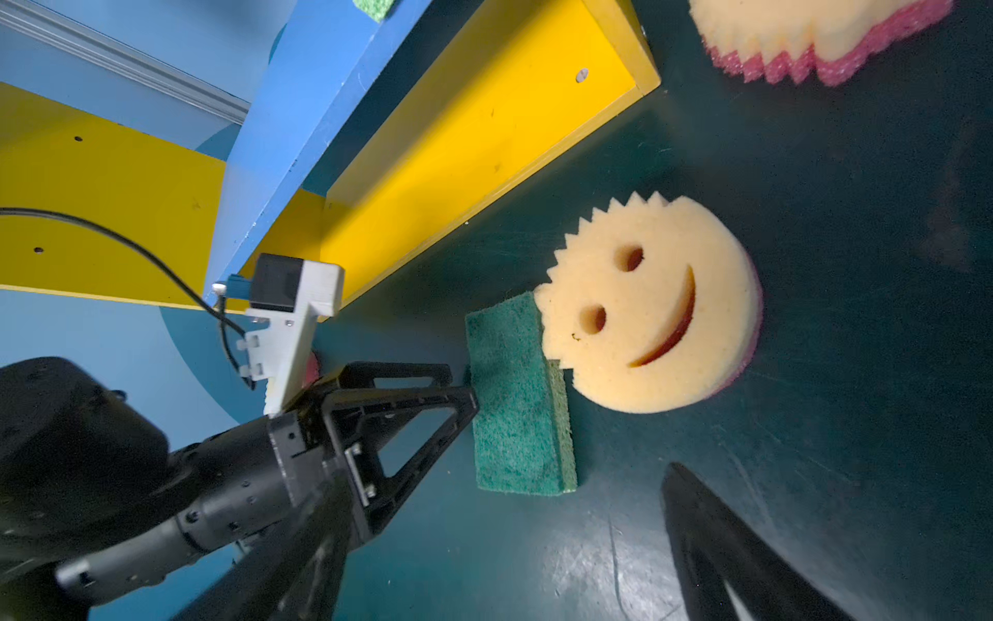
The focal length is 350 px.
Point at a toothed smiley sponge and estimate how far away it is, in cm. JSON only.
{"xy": [649, 302], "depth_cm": 16.3}
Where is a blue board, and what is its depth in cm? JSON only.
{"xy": [332, 55], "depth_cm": 21.3}
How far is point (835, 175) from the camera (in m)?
0.156
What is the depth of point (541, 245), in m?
0.263
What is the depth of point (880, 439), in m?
0.134
